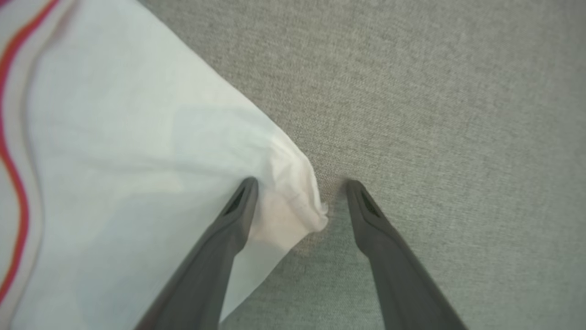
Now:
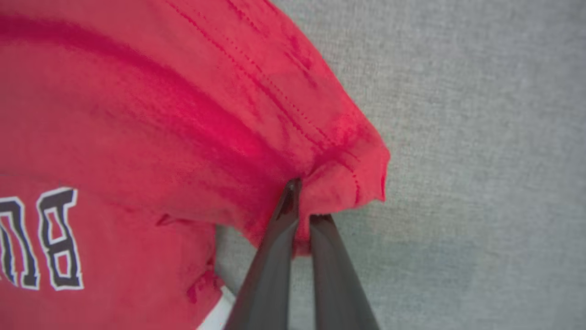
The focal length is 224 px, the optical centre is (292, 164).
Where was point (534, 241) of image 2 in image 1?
[472, 194]
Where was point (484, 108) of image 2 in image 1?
[430, 54]
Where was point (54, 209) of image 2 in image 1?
out of view
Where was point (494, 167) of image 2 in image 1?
[438, 114]
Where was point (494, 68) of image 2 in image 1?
[439, 18]
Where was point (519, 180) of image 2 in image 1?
[460, 130]
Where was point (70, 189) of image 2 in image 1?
out of view
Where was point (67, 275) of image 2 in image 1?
out of view
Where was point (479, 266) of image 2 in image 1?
[424, 217]
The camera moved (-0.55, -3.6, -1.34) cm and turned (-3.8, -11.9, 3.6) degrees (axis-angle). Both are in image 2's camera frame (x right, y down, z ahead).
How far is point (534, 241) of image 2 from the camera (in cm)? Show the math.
In image 1: (472, 194)
Lens distortion: too large to triangulate
Depth by eye ≈ 10.5 cm
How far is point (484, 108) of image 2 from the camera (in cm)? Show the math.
In image 1: (430, 54)
Lens distortion: too large to triangulate
Depth by eye ≈ 9.4 cm
